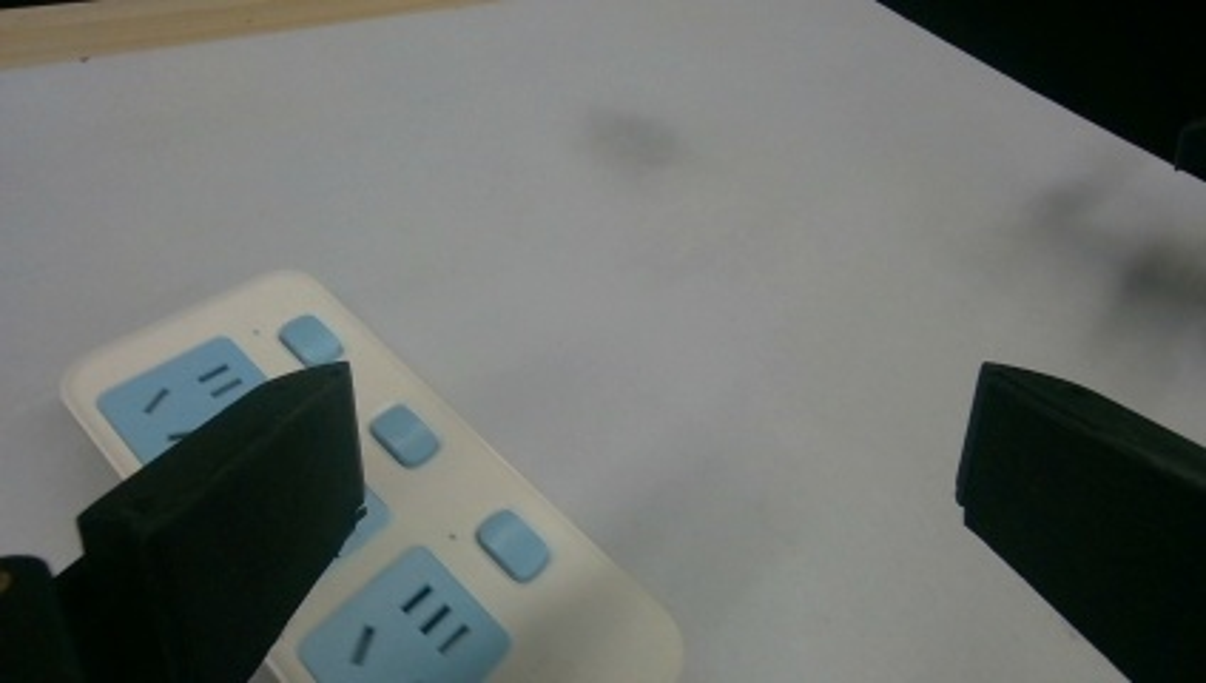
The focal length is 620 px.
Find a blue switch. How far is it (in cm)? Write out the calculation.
Position in the image: (513, 544)
Endpoints: (487, 519), (540, 571)
Apparent span = √((540 − 487)² + (571 − 519)²) = 74 px
True span ≈ 1.9 cm
Distance = focal length × true span / apparent span = 620 × 1.9 / 74 = 15.9 cm
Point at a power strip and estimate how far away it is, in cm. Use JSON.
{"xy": [470, 593], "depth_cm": 15.0}
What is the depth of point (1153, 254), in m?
0.380
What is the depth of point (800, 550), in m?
0.206
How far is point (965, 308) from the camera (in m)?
0.306
